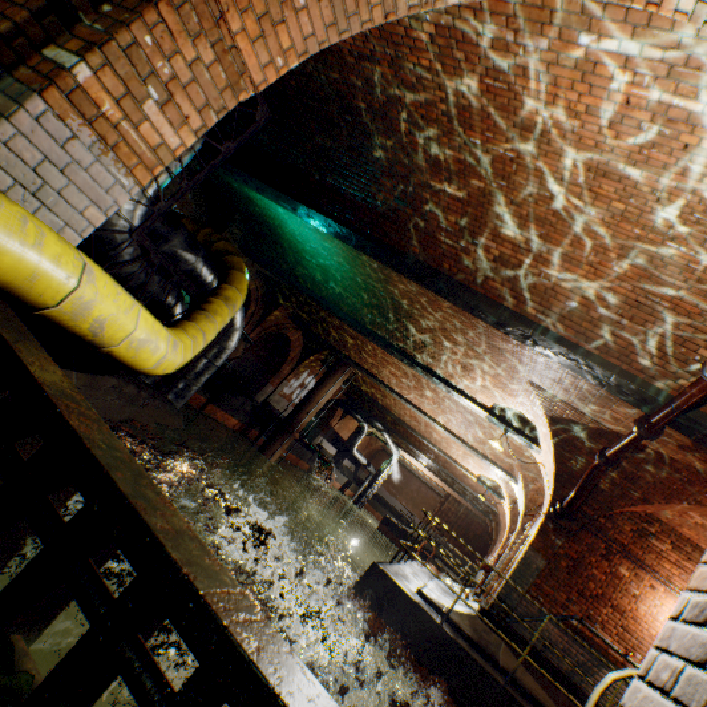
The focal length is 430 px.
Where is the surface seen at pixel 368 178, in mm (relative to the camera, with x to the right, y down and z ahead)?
(262, -2846, 6962)

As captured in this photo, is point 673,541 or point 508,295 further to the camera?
point 673,541

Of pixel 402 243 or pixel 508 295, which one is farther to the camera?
pixel 402 243

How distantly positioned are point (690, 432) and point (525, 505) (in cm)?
932

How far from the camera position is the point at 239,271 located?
20.5 feet

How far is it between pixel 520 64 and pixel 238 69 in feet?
8.49

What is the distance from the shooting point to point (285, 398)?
84.8ft

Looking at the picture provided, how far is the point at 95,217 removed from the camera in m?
2.56

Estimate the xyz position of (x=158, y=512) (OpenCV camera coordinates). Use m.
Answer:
(-0.61, 0.50, 1.36)

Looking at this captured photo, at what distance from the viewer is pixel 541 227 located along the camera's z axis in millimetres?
5257

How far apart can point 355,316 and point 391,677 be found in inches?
348

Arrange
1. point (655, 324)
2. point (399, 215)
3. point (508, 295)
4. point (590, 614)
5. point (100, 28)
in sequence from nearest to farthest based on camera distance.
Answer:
point (100, 28)
point (655, 324)
point (508, 295)
point (399, 215)
point (590, 614)

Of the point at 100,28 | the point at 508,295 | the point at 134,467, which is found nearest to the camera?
the point at 134,467

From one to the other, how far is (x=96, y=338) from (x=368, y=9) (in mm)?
2732

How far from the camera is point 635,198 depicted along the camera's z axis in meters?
4.12

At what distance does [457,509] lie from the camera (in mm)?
32928

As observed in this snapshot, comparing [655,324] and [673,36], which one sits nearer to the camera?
[673,36]

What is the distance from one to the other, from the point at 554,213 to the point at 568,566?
25.5ft

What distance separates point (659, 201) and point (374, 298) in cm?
781

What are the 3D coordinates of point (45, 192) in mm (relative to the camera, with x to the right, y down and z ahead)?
(-1626, -855, 2315)

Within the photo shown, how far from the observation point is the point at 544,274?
5.72 metres

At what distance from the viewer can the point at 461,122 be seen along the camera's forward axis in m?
4.89

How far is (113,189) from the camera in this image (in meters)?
2.55
